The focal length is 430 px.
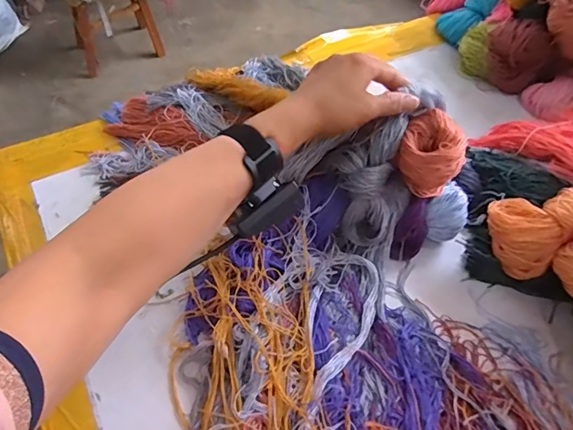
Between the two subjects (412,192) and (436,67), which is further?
(436,67)

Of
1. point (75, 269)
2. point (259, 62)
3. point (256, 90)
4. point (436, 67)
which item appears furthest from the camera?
point (436, 67)

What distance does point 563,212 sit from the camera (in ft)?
1.532

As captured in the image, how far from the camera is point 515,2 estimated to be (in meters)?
0.728

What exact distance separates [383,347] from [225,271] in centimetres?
17.3

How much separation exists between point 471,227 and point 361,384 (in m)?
0.248

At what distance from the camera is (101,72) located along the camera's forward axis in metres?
1.706

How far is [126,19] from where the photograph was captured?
5.645 feet

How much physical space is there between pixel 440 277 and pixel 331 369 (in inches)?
7.08

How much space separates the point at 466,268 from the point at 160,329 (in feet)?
1.147

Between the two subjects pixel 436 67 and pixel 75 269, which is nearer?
pixel 75 269

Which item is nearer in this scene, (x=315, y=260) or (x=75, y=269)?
(x=75, y=269)

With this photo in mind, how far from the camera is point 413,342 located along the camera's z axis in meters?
0.457

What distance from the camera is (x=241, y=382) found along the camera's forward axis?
1.309ft

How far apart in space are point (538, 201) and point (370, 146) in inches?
8.34

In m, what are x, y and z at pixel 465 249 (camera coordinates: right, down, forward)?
(0.206, 0.039, 0.545)

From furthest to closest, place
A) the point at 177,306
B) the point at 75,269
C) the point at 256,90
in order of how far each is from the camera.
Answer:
1. the point at 256,90
2. the point at 177,306
3. the point at 75,269

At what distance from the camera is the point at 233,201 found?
0.347 m

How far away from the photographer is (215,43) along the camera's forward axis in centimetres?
191.9

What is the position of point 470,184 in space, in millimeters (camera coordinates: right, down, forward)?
(204, -35, 522)

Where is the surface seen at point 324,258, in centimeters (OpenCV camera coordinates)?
(3.7, 4.5, 47.3)

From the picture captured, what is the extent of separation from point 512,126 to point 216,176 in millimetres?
464

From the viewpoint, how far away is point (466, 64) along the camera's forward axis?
2.419ft
